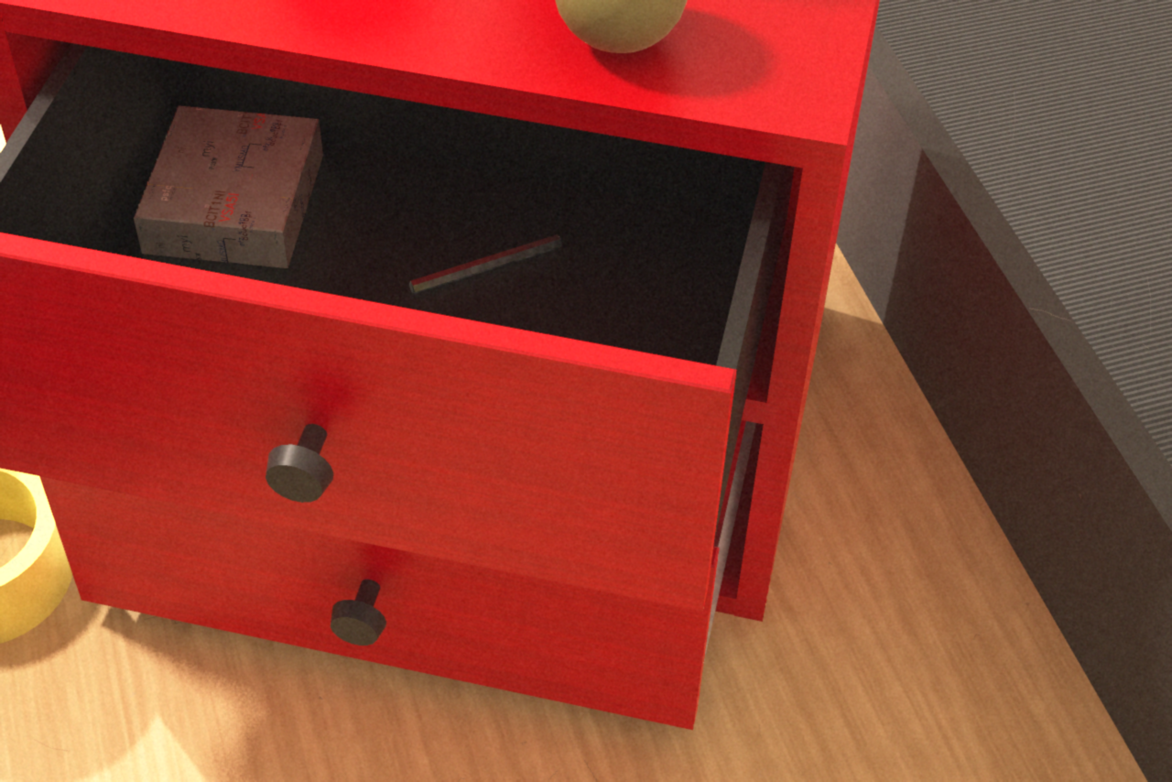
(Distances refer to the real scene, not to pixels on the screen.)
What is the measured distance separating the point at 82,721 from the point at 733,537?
0.365 meters

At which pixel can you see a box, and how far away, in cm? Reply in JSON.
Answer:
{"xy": [230, 187], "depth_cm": 90.9}

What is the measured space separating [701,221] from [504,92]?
8.26 inches

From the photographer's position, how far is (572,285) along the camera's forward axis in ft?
2.977

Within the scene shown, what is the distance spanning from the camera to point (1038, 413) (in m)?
0.969

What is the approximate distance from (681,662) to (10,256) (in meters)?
0.376

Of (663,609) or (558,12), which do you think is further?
(663,609)

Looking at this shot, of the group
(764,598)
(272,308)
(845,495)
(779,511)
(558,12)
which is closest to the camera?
(272,308)

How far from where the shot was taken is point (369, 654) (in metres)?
0.954

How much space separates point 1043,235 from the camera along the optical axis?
8.066 feet

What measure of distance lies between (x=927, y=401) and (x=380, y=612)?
0.395 meters

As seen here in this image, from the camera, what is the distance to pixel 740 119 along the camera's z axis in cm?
74.4

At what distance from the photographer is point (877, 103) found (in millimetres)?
1080

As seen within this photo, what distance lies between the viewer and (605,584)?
0.786 m

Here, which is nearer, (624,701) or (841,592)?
(624,701)

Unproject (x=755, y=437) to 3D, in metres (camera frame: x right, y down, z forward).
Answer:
(0.100, 0.027, 1.066)

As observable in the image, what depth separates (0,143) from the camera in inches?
48.74

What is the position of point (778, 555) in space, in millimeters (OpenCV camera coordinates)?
(110, 93, 1032)
